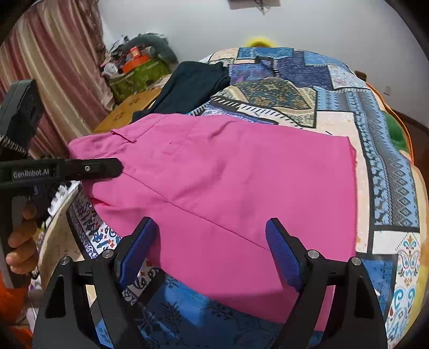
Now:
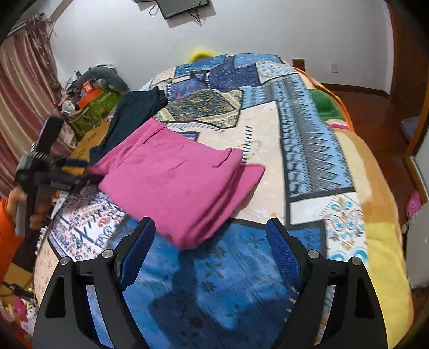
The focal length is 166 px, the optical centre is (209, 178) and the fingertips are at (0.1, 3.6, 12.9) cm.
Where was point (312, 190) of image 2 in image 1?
[392, 222]
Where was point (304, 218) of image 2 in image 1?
[383, 249]
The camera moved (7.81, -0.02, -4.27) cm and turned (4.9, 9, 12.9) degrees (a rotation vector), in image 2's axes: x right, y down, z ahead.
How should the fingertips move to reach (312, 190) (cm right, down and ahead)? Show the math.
Same point in image 1: (392, 222)
Lens distortion: too large to triangulate
Depth by eye ≈ 16.0 cm
Right of the camera ≈ 11.5 cm
Down from the camera ≈ 1.4 cm
Offset = (right, down, depth) - fingertips = (11.5, 1.4, 16.0) - (0.1, 3.6, 12.9) = (11.4, -2.2, 3.1) cm
Is that point where the fingertips would close? no
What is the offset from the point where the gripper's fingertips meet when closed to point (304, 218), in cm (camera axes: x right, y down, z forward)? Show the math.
Same point in image 1: (383, 249)
Lens distortion: too large to triangulate
Depth by eye ≈ 14.7 cm
Right of the camera ≈ 9.7 cm
Down from the camera ≈ 4.1 cm
Offset = (right, down, depth) - fingertips = (9.7, 4.1, 14.7) - (0.1, 3.6, 12.9) = (9.6, 0.5, 1.8) cm
Is that point where the fingertips would close? no
